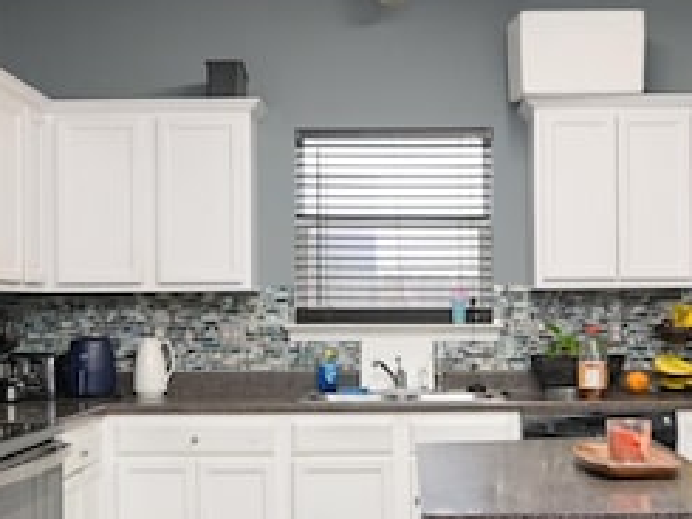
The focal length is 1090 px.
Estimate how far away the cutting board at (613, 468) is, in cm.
243.0
